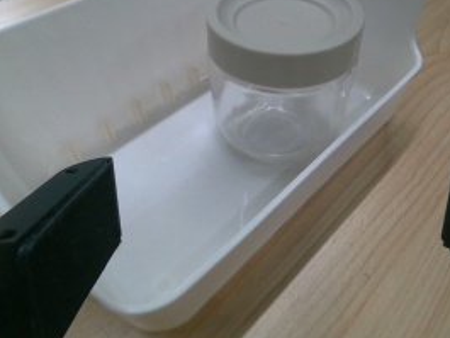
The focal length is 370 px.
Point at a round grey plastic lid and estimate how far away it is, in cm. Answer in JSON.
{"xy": [286, 22], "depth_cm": 18.8}
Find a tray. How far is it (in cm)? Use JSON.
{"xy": [75, 87], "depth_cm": 21.2}
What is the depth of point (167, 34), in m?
0.240
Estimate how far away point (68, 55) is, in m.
0.200
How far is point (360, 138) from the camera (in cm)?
20.8
